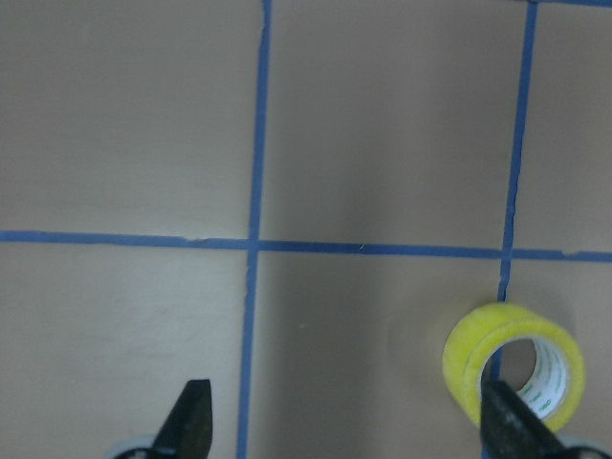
Quick one: is the tape leftward of the tool tip?
A) No B) Yes
A
How far must you still advance to be level with the tape?
A) 5 inches B) 9 inches
B
